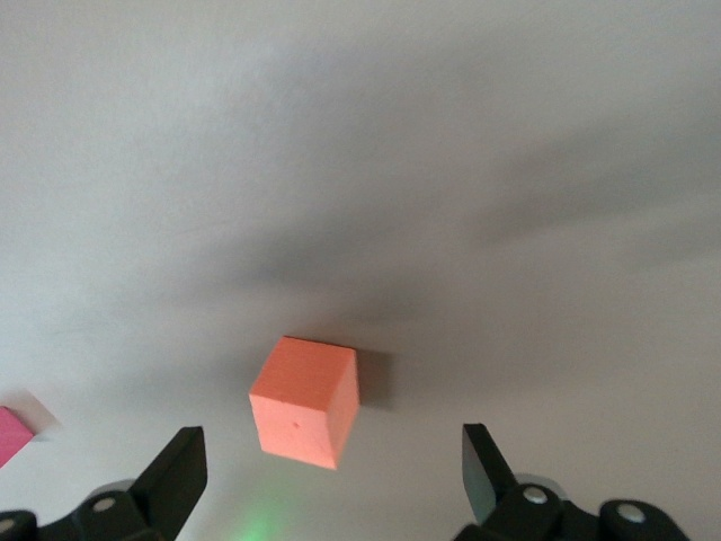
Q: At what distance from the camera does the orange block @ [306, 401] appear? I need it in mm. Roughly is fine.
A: Around 291 mm
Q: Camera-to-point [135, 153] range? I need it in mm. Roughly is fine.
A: Around 297 mm
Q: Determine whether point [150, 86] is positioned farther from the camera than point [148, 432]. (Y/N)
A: N
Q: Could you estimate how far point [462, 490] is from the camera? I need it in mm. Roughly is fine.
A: Around 386 mm
